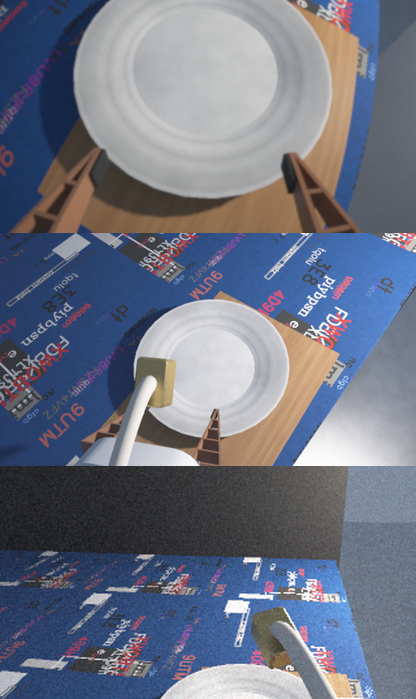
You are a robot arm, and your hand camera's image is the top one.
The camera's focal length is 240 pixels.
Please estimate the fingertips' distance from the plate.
Looks like 11.0 cm.

